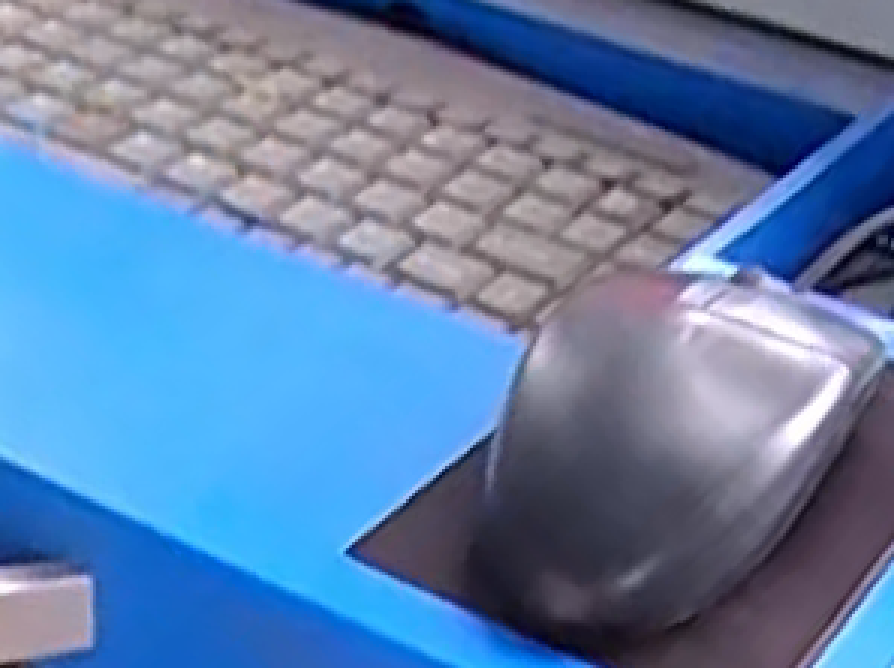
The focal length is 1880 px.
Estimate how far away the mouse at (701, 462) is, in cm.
34.6
